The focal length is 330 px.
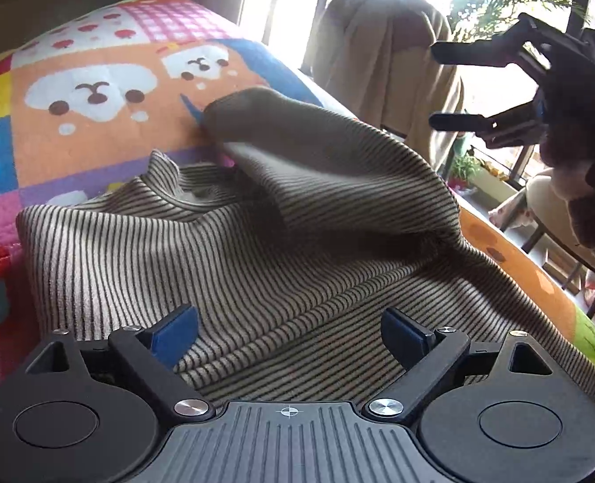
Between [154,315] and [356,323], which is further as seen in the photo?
[356,323]

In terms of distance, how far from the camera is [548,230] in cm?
87.0

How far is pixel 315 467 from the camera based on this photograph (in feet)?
0.15

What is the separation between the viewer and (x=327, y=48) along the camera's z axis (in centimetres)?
101.9

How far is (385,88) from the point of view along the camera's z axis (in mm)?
1064

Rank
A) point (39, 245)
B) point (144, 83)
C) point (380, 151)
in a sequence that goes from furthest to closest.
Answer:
1. point (144, 83)
2. point (380, 151)
3. point (39, 245)

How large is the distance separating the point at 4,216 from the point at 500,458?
0.970 ft

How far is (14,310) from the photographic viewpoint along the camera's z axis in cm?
14.2

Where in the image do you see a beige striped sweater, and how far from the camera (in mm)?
(270, 259), 205 mm

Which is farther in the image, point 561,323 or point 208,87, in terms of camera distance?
point 208,87

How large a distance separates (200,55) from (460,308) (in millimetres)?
434

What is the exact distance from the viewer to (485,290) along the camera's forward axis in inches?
9.25

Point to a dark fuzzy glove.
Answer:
[588,170]

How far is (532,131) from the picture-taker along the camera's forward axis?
240mm

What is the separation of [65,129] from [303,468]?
0.33m

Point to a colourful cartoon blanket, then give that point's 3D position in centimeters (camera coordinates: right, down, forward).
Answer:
(102, 86), at (-21.3, -17.0, 28.8)

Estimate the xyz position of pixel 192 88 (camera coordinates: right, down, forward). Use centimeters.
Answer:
(-12.6, -18.6, 35.7)

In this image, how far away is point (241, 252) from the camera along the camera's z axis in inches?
7.96

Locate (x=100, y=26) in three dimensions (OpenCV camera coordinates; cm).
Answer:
(-28.9, -31.8, 34.8)

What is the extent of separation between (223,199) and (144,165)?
9.8 centimetres
